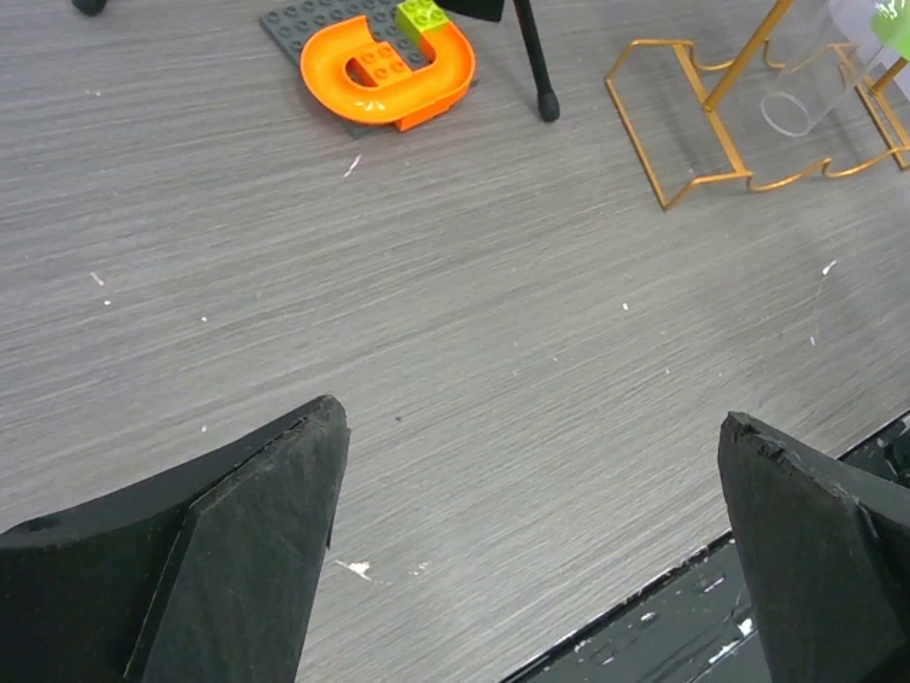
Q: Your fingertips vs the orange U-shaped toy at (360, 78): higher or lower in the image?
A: In the image, the fingertips appear lower than the orange U-shaped toy at (360, 78).
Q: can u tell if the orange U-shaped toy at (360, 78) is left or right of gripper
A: Going by the photo, left.
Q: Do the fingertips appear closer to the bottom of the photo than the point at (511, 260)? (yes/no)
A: Yes.
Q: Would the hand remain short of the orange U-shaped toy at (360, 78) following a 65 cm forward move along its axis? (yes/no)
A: No.
